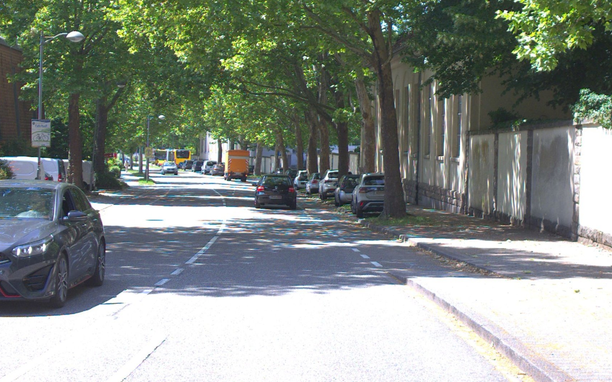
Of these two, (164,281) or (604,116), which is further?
(604,116)

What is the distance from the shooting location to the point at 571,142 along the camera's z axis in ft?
94.2

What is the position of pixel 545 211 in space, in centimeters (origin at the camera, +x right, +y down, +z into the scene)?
(612, 53, 3156)

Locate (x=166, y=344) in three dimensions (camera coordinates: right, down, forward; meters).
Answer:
(-1.27, 1.38, 11.22)

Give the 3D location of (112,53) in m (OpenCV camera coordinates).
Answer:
(-9.48, -6.71, 60.57)

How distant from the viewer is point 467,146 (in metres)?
47.7

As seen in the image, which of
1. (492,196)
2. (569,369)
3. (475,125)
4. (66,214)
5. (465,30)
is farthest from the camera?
(475,125)

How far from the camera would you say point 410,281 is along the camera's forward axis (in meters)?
17.8

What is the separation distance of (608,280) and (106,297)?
273 inches

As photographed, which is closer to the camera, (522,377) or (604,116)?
(522,377)

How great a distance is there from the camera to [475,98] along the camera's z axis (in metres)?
44.8

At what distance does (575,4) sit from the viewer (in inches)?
759

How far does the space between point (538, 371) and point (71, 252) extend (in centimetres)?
637

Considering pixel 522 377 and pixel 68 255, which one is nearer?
pixel 522 377

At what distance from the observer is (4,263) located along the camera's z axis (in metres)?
13.5

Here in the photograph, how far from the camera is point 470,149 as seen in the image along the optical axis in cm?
4540

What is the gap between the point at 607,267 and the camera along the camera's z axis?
1984 centimetres

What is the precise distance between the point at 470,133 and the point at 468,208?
2.75m

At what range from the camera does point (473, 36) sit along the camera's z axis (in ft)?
93.8

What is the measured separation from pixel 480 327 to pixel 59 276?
476cm

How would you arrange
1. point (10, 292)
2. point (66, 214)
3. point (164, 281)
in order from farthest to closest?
point (164, 281) > point (66, 214) > point (10, 292)

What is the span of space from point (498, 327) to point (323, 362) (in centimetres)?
243

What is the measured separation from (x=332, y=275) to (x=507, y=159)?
63.9 feet
